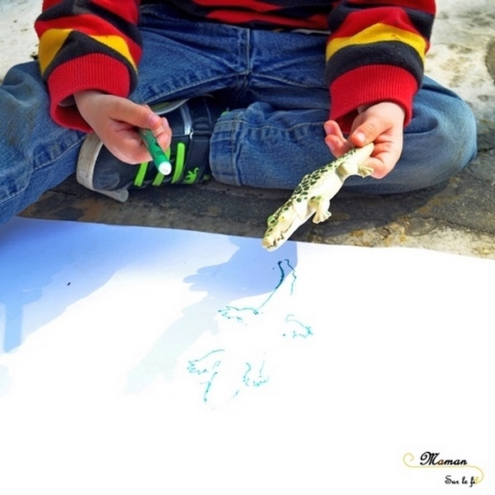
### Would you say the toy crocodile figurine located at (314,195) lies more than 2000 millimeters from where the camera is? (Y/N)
N.

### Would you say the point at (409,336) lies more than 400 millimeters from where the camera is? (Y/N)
Y.

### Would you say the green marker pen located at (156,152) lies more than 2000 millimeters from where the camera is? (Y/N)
N.

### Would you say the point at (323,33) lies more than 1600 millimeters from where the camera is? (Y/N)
N.

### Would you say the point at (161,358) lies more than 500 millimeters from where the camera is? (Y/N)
Y.

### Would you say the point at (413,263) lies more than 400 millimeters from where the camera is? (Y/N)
Y.

